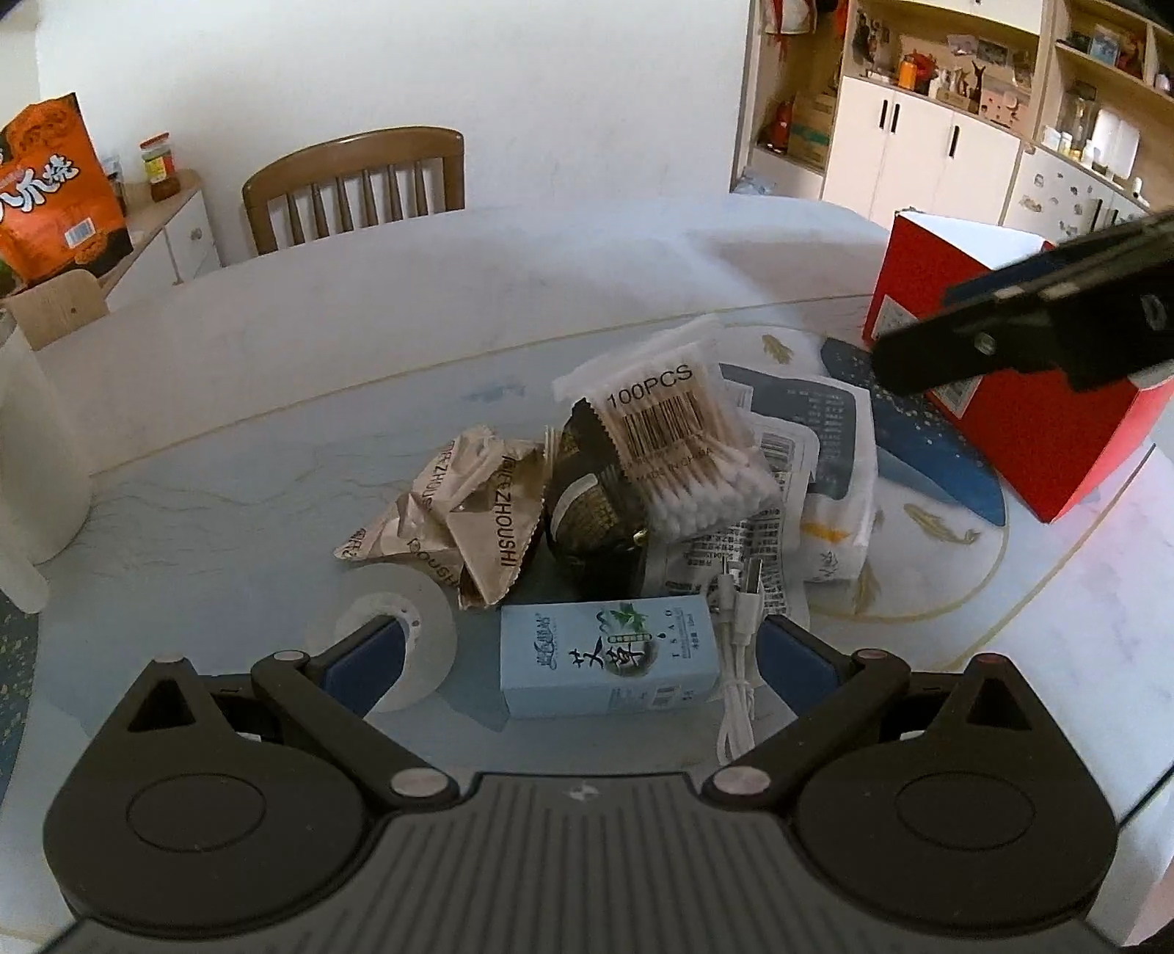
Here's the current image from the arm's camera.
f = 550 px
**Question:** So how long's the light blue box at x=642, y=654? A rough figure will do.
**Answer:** 7 centimeters

